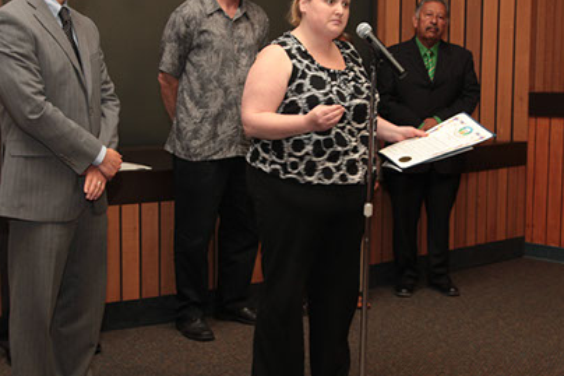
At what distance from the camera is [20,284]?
8.76 ft

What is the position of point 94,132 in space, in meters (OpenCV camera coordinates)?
(-0.59, -0.18, 2.79)

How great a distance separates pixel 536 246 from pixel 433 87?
5.12 ft

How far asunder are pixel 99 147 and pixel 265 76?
1.84 ft

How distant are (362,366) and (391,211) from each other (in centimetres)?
237

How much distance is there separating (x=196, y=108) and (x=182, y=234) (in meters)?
0.57

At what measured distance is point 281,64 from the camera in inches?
110

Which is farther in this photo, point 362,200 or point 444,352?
point 444,352

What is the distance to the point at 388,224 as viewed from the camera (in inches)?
200

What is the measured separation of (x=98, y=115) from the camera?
2826 millimetres

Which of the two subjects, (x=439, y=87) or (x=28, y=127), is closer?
(x=28, y=127)

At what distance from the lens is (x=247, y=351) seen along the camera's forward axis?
375cm

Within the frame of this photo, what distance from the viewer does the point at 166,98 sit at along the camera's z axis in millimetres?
4025

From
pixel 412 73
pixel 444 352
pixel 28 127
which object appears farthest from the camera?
pixel 412 73

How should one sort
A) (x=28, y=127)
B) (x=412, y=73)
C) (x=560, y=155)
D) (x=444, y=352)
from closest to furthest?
(x=28, y=127) < (x=444, y=352) < (x=412, y=73) < (x=560, y=155)

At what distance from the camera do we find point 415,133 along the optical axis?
2930 millimetres

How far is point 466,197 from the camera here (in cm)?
539

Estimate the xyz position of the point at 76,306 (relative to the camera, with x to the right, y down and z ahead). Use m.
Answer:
(-0.66, 0.38, 2.85)

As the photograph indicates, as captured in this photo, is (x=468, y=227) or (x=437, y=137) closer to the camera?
(x=437, y=137)

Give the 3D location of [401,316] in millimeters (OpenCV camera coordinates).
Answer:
(578, 622, 4323)

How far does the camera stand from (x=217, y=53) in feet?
12.7

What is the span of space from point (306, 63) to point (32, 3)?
0.86 meters

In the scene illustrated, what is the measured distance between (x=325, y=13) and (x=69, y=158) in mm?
910
